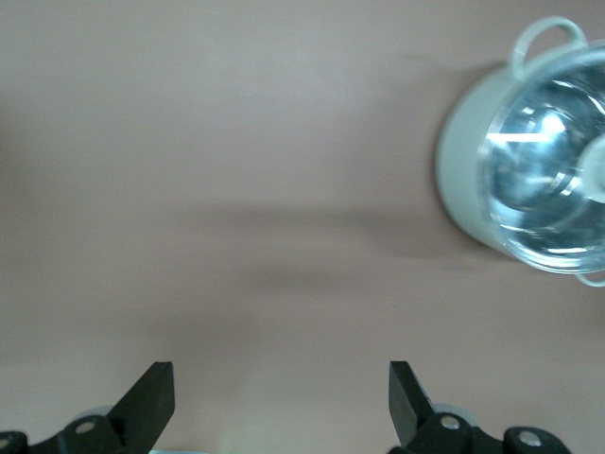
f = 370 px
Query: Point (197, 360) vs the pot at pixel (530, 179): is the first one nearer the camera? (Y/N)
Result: N.
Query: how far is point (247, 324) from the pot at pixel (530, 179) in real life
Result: Looks like 17.8 inches.
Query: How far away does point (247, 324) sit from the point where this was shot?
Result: Somewhere near 22.6 inches.
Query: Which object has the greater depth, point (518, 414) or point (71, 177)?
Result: It's point (518, 414).
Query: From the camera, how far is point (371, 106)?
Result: That's 19.3 inches.
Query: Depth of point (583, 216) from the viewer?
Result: Approximately 17.6 inches.
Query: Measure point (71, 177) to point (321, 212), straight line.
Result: That's roughly 13.8 inches.
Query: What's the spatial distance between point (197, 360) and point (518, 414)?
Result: 22.4 inches
